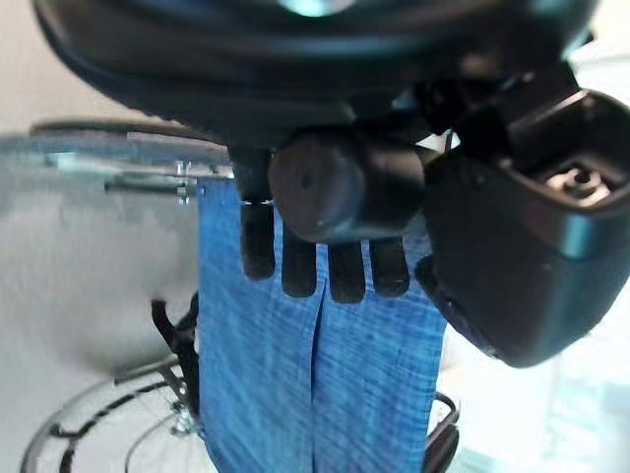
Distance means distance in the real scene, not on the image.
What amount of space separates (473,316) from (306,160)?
5.5 centimetres

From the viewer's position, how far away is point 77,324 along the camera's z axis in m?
0.597

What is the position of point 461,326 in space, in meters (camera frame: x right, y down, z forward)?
(0.035, 0.021, 0.079)

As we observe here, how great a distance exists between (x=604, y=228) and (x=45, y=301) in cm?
78.0

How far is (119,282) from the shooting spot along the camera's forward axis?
0.651 m

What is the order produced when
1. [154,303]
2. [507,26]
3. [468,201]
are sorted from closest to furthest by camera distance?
[507,26] → [468,201] → [154,303]

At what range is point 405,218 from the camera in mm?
71

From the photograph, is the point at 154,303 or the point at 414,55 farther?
the point at 154,303

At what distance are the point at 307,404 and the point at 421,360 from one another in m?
0.134

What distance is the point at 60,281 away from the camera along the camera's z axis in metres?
0.573

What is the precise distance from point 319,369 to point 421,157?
233 millimetres

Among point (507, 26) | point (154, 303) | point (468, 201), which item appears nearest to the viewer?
point (507, 26)

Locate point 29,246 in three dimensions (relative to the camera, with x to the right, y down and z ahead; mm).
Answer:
(-547, 1, 534)

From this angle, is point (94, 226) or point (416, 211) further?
point (94, 226)

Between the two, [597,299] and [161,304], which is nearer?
[597,299]

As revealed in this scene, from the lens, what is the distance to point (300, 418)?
282 millimetres

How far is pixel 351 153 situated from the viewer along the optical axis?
0.063m

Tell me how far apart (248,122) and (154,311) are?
2.576ft

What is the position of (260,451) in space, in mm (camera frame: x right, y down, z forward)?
(-79, 235, 339)

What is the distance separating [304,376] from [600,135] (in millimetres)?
272

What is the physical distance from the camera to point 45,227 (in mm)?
550

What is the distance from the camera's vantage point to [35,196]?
537 mm

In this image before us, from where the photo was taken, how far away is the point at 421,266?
99 millimetres
